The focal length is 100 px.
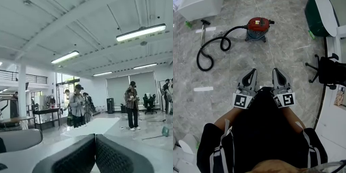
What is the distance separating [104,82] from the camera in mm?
5430

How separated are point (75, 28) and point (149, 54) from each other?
143.60 inches

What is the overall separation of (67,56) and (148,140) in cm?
337.0

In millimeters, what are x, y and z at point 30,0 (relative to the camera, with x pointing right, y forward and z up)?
(-1032, 1366, 1531)

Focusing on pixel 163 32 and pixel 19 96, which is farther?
pixel 19 96

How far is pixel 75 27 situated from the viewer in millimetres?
2266

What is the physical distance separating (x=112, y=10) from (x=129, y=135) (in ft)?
10.631

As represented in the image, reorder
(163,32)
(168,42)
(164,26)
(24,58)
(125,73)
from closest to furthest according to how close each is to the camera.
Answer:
(164,26), (163,32), (168,42), (24,58), (125,73)

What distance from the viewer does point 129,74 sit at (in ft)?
16.803

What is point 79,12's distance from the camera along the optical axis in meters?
1.628

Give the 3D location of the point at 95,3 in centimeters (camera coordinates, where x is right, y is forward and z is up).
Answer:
(13.0, 144.6, 144.1)

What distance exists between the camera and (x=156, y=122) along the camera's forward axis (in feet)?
10.905

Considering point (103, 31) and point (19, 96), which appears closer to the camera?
point (103, 31)

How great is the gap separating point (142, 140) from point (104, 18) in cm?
310.3

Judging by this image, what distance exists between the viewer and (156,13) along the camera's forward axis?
5.437 feet

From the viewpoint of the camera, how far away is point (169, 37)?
224.8 cm

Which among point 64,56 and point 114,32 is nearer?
point 114,32

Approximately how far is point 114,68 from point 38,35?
3948 millimetres

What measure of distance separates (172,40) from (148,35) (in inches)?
46.78

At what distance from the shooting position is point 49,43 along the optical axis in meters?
2.930

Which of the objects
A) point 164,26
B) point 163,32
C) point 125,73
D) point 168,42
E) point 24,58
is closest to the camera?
point 164,26

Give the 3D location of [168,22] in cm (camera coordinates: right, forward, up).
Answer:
(208.8, 185.5, 168.7)

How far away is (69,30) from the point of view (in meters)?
2.413
